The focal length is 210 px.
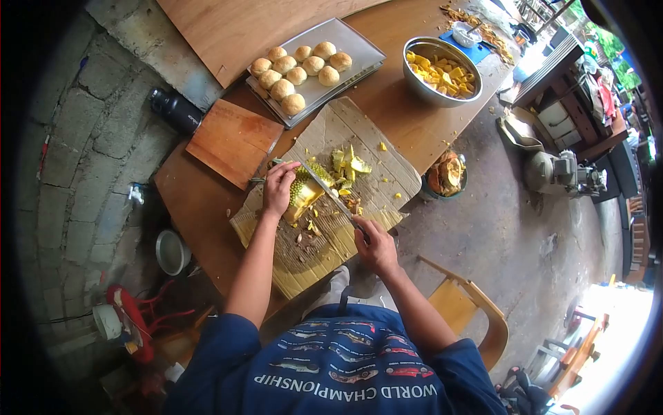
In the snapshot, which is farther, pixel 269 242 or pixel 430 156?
pixel 430 156

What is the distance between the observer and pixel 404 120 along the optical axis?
714 millimetres

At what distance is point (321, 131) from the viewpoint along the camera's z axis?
0.69 m

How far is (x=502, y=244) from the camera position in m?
1.47

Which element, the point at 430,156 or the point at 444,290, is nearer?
the point at 430,156

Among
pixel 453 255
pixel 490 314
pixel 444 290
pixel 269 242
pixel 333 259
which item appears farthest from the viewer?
pixel 453 255

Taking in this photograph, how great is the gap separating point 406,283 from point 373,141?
0.47 meters

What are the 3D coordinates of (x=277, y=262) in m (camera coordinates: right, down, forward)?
(-0.201, 0.172, 0.638)

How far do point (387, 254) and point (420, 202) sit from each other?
114.4cm

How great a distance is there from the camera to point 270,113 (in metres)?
0.70

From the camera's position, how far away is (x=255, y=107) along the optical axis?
28.22 inches

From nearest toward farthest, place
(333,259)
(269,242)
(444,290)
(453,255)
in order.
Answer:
(269,242)
(333,259)
(444,290)
(453,255)

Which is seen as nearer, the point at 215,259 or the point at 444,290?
the point at 215,259

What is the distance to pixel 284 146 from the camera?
68.8 cm

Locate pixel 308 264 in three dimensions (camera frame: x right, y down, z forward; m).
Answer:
(-0.102, 0.178, 0.656)

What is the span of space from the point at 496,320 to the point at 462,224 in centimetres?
89.9

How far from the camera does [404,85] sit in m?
0.71

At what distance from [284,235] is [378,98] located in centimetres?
60.4

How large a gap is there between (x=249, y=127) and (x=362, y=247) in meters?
0.58

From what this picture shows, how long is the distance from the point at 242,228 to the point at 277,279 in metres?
0.20

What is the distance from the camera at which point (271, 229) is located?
1.511 ft

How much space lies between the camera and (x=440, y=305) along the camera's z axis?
3.266 feet

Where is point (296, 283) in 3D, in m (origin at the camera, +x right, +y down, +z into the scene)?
(-0.144, 0.240, 0.646)
